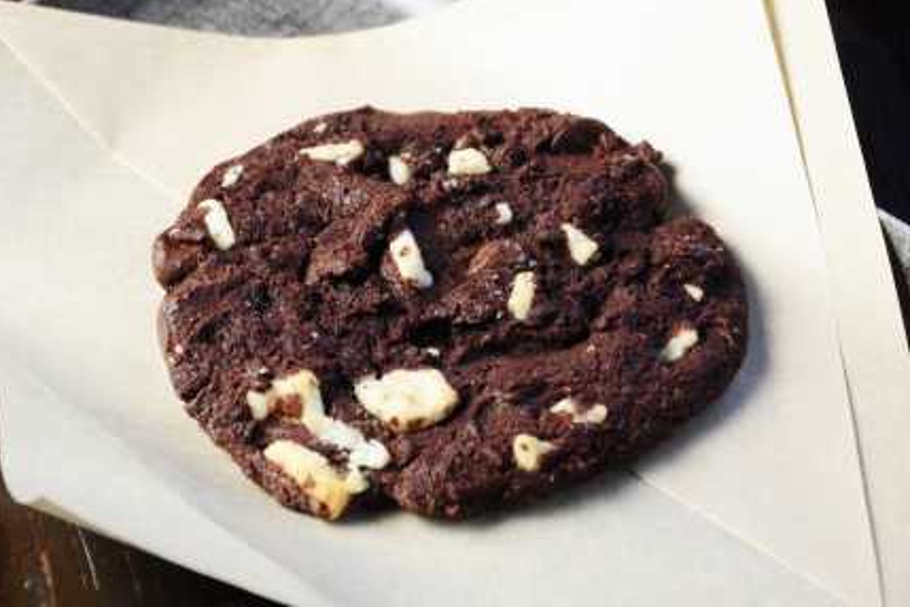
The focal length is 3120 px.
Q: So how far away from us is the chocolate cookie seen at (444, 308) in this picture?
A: approx. 47.6 centimeters
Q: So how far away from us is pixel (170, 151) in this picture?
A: approx. 51.1 centimeters
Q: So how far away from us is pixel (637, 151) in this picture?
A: approx. 50.1 centimeters
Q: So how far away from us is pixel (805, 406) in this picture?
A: approx. 47.3 centimeters
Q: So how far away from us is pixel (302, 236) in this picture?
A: approx. 48.9 centimeters
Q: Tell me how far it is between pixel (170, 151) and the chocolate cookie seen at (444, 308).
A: approx. 6.0 centimeters
